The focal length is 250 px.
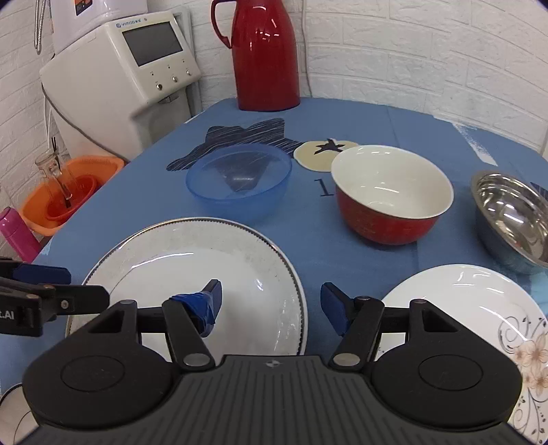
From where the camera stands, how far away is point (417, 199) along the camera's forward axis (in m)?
0.219

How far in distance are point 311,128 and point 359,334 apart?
388mm

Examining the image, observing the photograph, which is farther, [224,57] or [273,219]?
[224,57]

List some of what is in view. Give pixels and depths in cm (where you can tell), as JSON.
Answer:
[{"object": "blue plastic bowl", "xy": [240, 180], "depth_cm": 27.9}, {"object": "red bowl", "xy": [390, 195], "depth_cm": 23.8}, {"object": "floral plate", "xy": [462, 308], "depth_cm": 13.9}, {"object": "steel bowl", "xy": [510, 219]}]

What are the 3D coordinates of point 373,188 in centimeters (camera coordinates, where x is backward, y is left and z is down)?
(-24.2, -10.1, -3.5)

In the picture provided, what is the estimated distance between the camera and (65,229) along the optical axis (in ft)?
0.866

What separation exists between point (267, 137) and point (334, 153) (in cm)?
11.4

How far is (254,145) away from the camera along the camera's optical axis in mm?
272

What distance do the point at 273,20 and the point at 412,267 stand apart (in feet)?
1.586

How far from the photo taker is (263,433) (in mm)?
35

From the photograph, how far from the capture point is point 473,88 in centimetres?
38.5

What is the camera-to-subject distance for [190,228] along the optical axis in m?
0.205

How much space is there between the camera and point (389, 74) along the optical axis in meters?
0.454

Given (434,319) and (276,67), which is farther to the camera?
(276,67)

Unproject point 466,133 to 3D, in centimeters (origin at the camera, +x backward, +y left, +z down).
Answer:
(-40.4, -41.1, -19.1)

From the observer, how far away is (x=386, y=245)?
21.1 centimetres

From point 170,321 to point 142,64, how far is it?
54.5 centimetres

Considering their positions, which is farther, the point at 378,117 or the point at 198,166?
the point at 378,117
